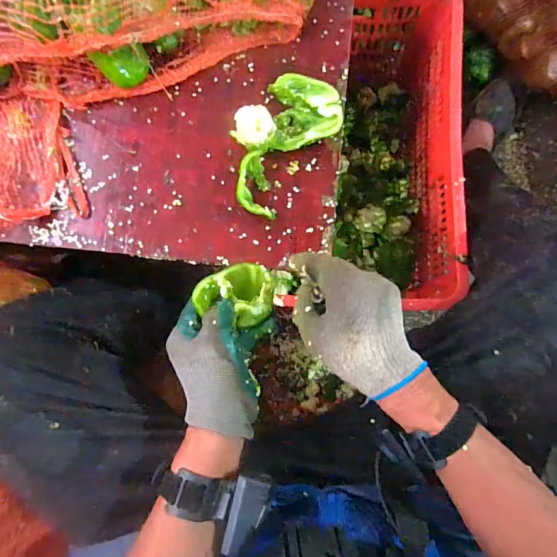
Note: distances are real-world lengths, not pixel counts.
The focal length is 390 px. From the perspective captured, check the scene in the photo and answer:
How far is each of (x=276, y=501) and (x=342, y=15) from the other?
60.5 centimetres

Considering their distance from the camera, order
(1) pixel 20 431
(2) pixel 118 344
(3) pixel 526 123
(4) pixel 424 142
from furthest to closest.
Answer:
(3) pixel 526 123, (4) pixel 424 142, (2) pixel 118 344, (1) pixel 20 431

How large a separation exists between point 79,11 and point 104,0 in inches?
1.25

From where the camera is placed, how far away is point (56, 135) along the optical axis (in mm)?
532

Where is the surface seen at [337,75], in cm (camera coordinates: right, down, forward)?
(7.9, -27.3, 53.2)

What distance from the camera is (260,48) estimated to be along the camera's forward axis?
546mm

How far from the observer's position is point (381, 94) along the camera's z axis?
81.9cm

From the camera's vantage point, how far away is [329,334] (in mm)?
380

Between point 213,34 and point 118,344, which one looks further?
point 213,34

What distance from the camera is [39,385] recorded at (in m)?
0.392

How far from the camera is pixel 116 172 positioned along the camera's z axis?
0.529 metres

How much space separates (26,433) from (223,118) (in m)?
0.434

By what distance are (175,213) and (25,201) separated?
7.77 inches

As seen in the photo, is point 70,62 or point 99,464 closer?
point 99,464

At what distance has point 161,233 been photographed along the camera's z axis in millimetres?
517

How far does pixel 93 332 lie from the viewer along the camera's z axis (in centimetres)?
48.9

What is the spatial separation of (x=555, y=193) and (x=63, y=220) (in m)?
0.943

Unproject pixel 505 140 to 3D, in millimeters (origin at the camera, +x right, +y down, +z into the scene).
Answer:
(486, -295, 846)

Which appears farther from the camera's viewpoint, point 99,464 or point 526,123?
point 526,123

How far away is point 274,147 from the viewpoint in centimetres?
51.6

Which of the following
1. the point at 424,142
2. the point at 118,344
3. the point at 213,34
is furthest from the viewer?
the point at 424,142

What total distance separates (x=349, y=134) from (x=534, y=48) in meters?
0.382

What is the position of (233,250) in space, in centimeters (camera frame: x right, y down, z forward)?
(-5.8, -3.6, 51.0)
